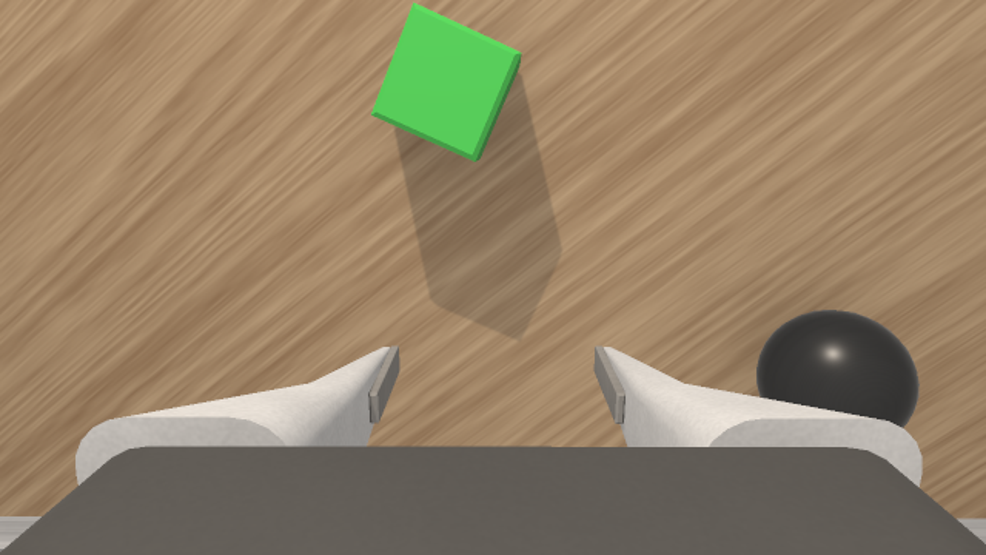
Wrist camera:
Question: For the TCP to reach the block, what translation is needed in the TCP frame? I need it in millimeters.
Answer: left: 12, up: 65, forward: 16

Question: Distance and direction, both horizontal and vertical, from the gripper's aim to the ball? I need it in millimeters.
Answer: right: 88, down: 4

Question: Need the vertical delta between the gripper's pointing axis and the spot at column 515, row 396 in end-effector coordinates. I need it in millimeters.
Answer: down: 30

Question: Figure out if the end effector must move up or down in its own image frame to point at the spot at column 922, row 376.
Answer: down

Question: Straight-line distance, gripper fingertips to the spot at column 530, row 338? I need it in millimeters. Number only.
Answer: 45

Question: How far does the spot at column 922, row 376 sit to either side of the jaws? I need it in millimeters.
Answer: right: 136

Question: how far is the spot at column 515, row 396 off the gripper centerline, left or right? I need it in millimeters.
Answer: right: 6

